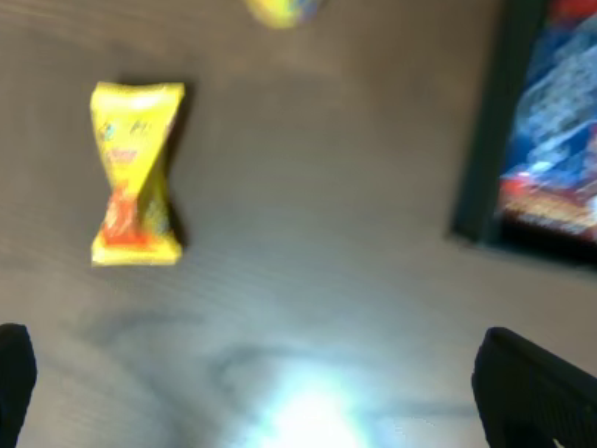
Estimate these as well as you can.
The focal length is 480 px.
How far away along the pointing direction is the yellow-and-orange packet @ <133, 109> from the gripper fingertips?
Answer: Approx. 25.0 centimetres.
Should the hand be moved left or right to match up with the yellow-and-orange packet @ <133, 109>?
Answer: Left, judging by the image.
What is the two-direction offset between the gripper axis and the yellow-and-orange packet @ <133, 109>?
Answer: Go 8.1 centimetres to the left and 2.8 centimetres down.
